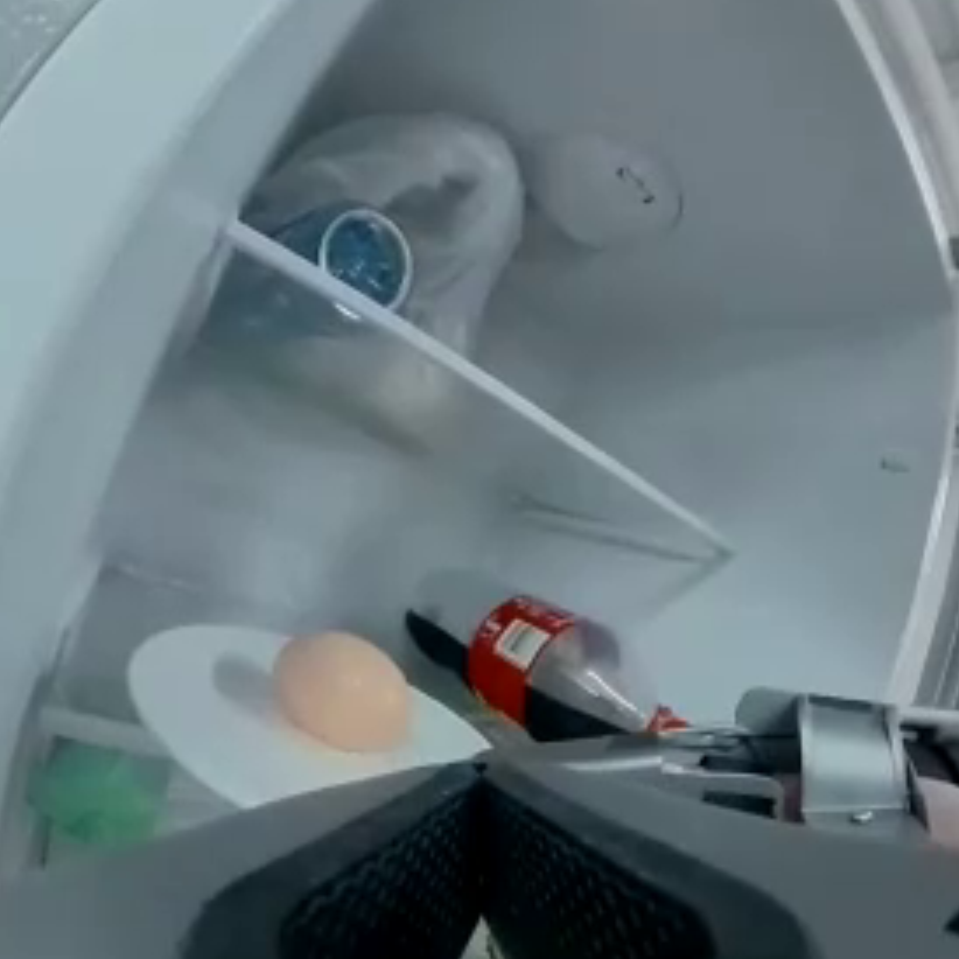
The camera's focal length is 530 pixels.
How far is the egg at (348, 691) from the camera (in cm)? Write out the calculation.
Physical size ≈ 5.1 cm
Opposite edges: (274, 691), (407, 691)
Size in the image = 407 − 274 = 133 px
Depth = focal length × physical size / size in the image = 530 × 5.1 / 133 = 20.3 cm
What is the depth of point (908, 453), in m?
0.326
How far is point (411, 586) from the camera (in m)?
0.553
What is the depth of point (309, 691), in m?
0.186
